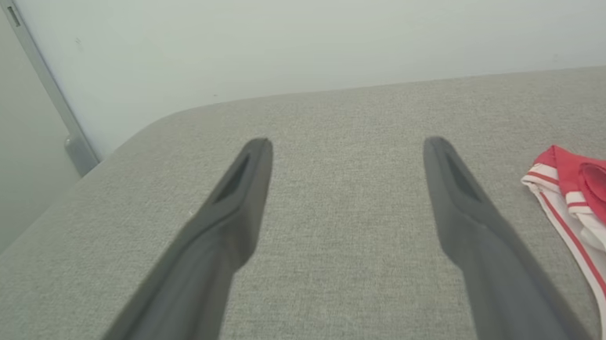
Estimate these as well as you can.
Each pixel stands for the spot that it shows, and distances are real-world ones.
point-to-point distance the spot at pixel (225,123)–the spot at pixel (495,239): 0.462 metres
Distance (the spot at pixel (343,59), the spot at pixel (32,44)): 0.636 metres
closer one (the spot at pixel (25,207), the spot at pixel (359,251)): the spot at pixel (359,251)
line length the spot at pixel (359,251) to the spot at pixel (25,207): 0.816 metres
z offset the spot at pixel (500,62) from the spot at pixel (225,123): 0.104 metres
